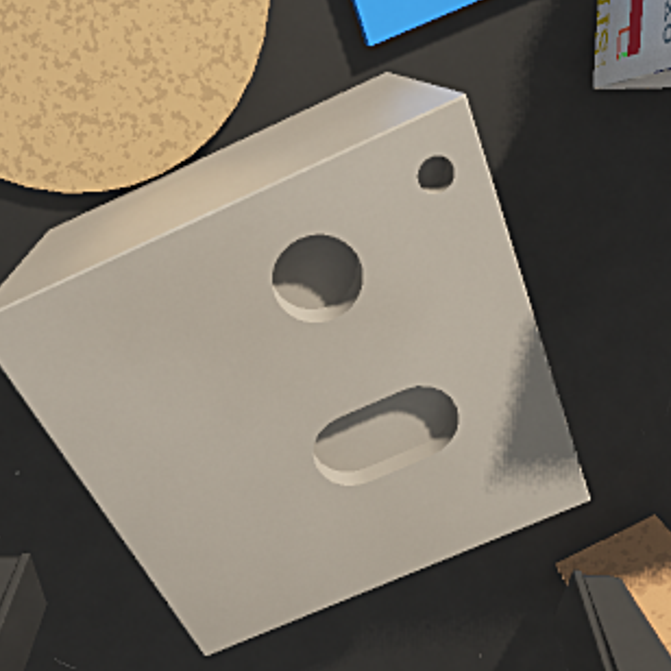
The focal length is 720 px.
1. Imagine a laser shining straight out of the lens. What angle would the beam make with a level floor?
66 deg
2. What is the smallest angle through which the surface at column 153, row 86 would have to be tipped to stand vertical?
90 deg
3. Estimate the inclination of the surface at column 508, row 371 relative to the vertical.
90 deg
